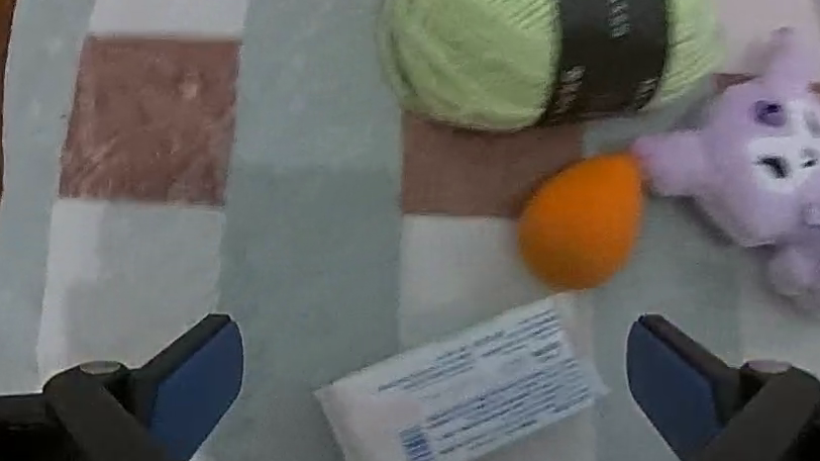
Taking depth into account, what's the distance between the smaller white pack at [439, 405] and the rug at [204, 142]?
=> 12.9 cm
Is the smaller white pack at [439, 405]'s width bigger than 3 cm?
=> yep
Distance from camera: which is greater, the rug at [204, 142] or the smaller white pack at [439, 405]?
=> the rug
